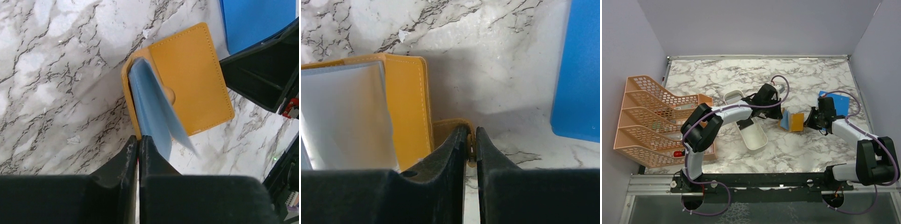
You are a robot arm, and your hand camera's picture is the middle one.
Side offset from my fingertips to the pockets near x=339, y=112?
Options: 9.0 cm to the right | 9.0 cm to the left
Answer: 9.0 cm to the left
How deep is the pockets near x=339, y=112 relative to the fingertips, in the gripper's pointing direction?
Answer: 0.9 cm.
